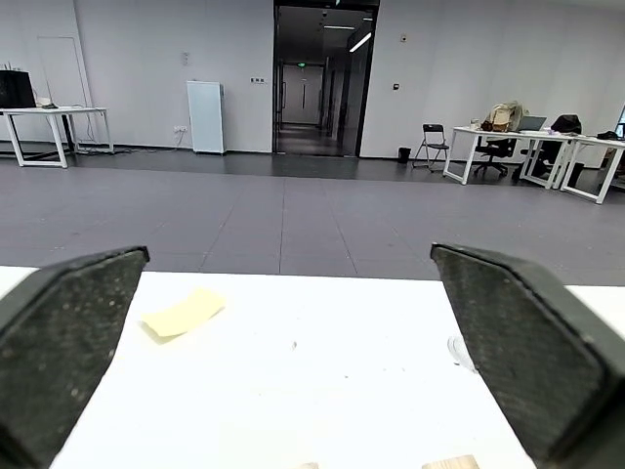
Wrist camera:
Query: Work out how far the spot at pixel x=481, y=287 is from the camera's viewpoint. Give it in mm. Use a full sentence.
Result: In camera coordinates, the spot at pixel x=481, y=287 has a depth of 74 millimeters.
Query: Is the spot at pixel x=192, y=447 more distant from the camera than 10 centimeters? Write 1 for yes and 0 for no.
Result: 1
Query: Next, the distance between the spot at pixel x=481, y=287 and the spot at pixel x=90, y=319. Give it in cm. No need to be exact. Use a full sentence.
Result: The real-world distance between the spot at pixel x=481, y=287 and the spot at pixel x=90, y=319 is approximately 10 centimeters.
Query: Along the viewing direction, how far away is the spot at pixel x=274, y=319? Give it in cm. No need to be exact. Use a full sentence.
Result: Seen from the camera, the spot at pixel x=274, y=319 lies at a depth of 35 centimeters.
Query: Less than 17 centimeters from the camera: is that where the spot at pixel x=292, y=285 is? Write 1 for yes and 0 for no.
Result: 0
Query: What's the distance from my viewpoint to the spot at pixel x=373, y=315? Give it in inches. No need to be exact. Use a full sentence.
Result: The spot at pixel x=373, y=315 is at a depth of 14 inches.
